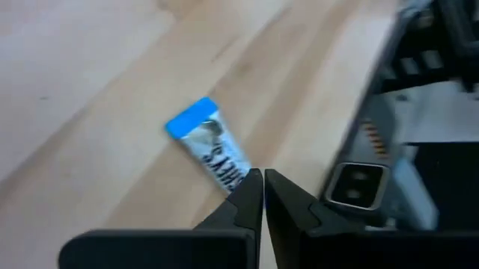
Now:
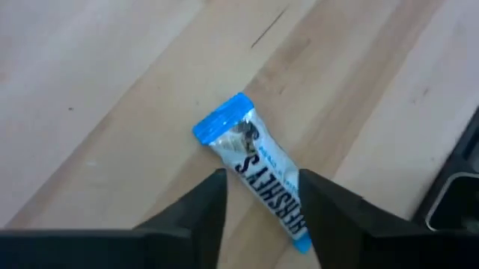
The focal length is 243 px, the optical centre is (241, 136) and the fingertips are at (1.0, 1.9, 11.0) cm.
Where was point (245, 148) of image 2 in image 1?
[212, 142]
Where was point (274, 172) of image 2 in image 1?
[233, 161]
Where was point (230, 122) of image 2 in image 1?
[199, 121]
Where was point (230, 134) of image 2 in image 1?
[199, 130]
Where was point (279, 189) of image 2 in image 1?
[237, 174]
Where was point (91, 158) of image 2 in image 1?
[65, 149]
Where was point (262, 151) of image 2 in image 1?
[224, 144]
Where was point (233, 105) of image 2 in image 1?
[201, 107]
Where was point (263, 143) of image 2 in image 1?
[225, 138]
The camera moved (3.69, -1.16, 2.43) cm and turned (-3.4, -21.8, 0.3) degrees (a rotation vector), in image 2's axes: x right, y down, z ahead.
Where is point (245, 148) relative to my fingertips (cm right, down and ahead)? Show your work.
In image 1: (212, 142)
Lens distortion: small
Without the rotation = (212, 142) rotated by (3.4, 21.8, -0.3) degrees = (306, 127)
Shift in x = 306 - 245 = 61 px
Pixels from centre = 306 - 241 = 65 px
Depth = (focal length · move right - pixels from centre · move ahead) / shift = (243 · 3.69 - 65 · 2.43) / 61 = (896.67 - 157.95) / 61 = 738.72 / 61 = 12.1 cm
Right of the camera = (x - centre x) · depth / focal length = (245 - 241) · 12.1 / 243 = 0.2 cm
Down from the camera = (y - centre y) · depth / focal length = (148 - 136) · 12.1 / 243 = 0.6 cm
From the fingertips = (right, down, depth) - fingertips = (0.2, 0.6, 12.1) - (1.0, 1.9, 11.0) = (-0.8, -1.3, 1.1) cm
Between the fingers? no
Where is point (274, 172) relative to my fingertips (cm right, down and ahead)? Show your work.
In image 1: (233, 161)
Lens distortion: small
Without the rotation = (233, 161) rotated by (3.4, 21.8, -0.3) degrees = (329, 147)
Shift in x = 329 - 274 = 55 px
Pixels from centre = 329 - 241 = 88 px
Depth = (focal length · move right - pixels from centre · move ahead) / shift = (243 · 3.69 - 88 · 2.43) / 55 = (896.67 - 213.84) / 55 = 682.83 / 55 = 12.4 cm
Right of the camera = (x - centre x) · depth / focal length = (274 - 241) · 12.4 / 243 = 1.7 cm
Down from the camera = (y - centre y) · depth / focal length = (172 - 136) · 12.4 / 243 = 1.8 cm
From the fingertips = (right, down, depth) - fingertips = (1.7, 1.8, 12.4) - (1.0, 1.9, 11.0) = (0.7, -0.1, 1.4) cm
Between the fingers? maybe
